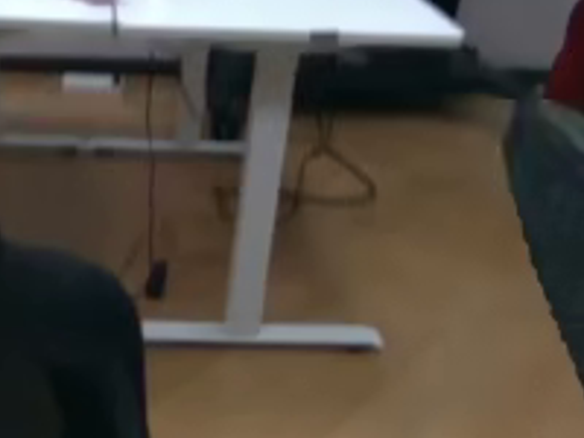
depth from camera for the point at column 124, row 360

Estimated at 124 cm.

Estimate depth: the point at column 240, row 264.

It's roughly 191 cm from the lens.

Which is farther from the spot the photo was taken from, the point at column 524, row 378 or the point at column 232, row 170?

That would be the point at column 232, row 170.

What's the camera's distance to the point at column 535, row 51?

367 cm.

